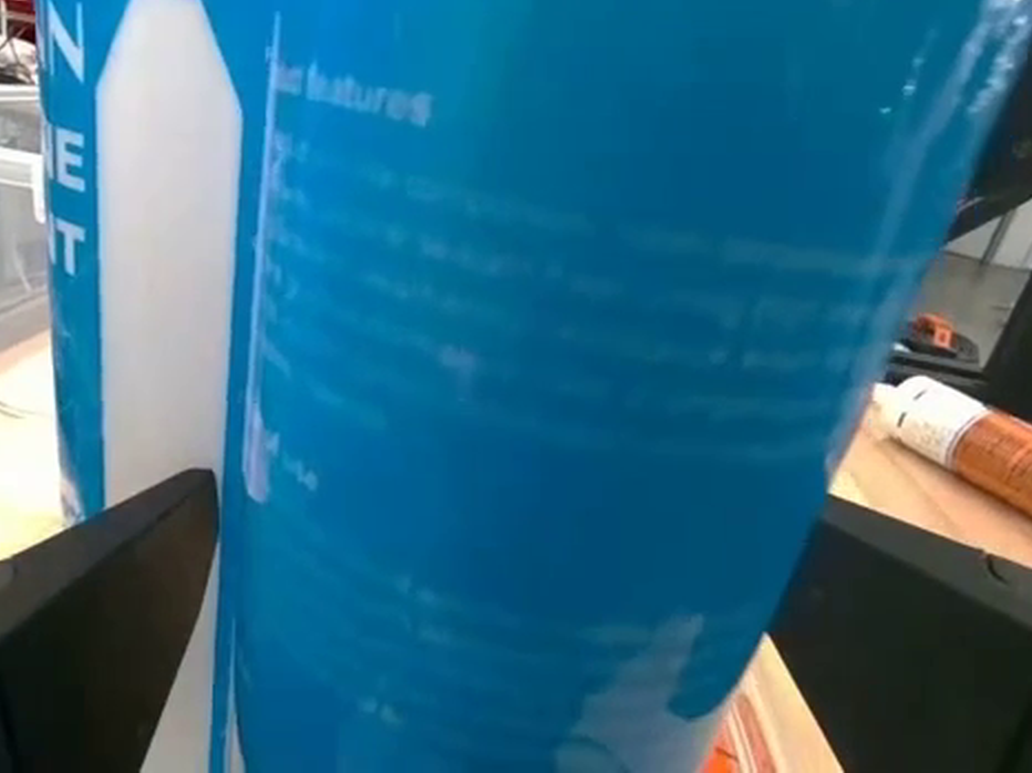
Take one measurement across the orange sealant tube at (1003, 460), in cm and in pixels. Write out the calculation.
Physical size ≈ 4.7 cm
Opposite edges: (987, 489), (1024, 424)
Size in pixels = sqrt((1024 - 987)^2 + (489 - 424)^2) = 75 px
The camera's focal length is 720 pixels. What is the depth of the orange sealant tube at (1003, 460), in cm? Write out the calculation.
Distance = focal length * physical size / size in pixels = 720 * 4.7 / 75 = 45.1 cm
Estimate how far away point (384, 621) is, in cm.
7.1
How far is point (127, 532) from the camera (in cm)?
8.1
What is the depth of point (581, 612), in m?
0.066
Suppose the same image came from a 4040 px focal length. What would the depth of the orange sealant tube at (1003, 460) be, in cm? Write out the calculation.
Distance = focal length * physical size / size in pixels = 4040 * 4.7 / 75 = 253.2 cm
